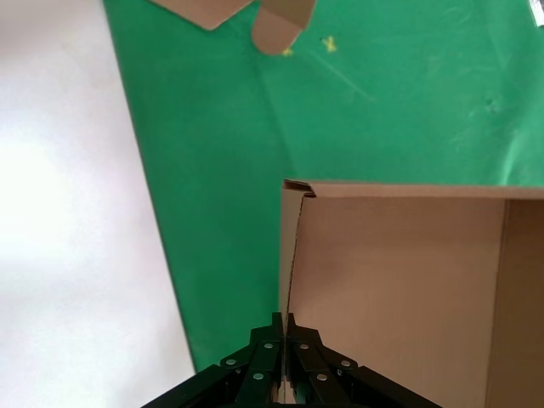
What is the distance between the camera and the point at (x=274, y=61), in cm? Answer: 32.9 cm, roughly.
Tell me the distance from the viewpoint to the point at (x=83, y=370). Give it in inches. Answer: That's 8.9 in.
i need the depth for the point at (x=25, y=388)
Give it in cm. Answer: 21.4 cm, roughly.
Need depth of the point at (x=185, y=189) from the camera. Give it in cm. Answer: 27.6 cm or so.
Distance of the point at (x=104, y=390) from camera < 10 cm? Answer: no
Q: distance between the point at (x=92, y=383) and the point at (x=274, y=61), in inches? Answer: They're about 12.2 in apart.
